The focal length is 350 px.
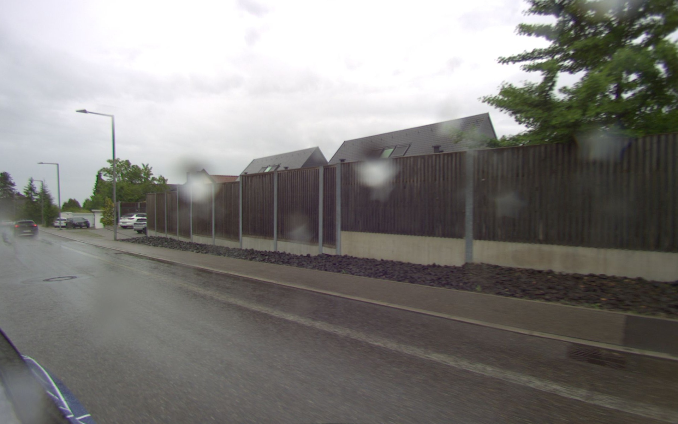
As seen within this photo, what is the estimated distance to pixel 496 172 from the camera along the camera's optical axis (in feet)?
25.1

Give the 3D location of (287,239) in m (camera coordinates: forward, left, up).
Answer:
(12.36, 1.62, -0.97)

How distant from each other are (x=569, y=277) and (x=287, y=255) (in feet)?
24.8

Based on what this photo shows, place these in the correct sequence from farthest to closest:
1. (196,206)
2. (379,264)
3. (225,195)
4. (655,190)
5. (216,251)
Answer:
1. (196,206)
2. (225,195)
3. (216,251)
4. (379,264)
5. (655,190)

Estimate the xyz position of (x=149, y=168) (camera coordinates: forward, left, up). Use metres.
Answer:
(68.61, 35.81, 8.06)

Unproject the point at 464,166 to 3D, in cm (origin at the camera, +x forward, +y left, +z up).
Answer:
(808, -299, 98)

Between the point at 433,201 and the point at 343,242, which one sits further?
the point at 343,242

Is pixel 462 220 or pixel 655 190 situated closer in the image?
pixel 655 190

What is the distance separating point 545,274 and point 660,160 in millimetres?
2647

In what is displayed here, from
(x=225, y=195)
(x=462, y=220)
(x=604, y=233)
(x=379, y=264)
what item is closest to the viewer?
(x=604, y=233)

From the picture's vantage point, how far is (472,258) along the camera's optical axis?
7986mm

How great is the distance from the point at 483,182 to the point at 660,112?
400 cm

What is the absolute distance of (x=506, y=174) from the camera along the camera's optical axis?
7527 millimetres

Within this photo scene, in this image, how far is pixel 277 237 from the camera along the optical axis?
12.8m

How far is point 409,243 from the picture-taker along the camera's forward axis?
355 inches

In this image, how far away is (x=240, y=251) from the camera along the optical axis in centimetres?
1357

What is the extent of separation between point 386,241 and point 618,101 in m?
5.62

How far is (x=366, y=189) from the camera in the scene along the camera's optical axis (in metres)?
9.86

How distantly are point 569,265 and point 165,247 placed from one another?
15810 mm

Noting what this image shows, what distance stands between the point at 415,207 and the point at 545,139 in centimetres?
325

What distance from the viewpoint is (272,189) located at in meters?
12.9

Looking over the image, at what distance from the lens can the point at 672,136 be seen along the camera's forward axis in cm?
591

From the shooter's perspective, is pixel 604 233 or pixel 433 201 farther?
pixel 433 201
